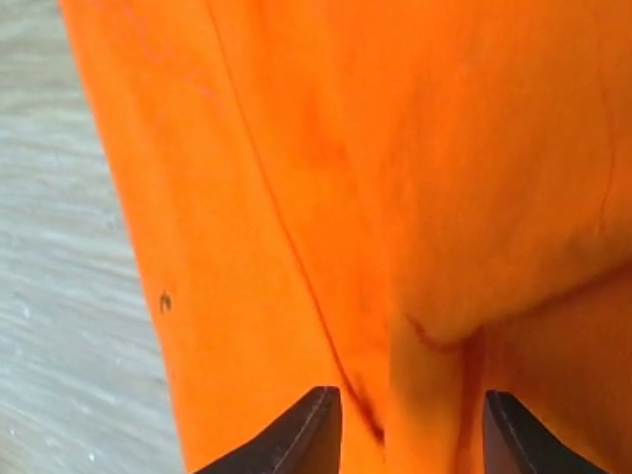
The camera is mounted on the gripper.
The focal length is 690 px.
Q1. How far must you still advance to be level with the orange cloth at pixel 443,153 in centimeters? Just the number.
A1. 2.7

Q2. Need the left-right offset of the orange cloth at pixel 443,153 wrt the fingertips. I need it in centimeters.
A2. right: 0.7

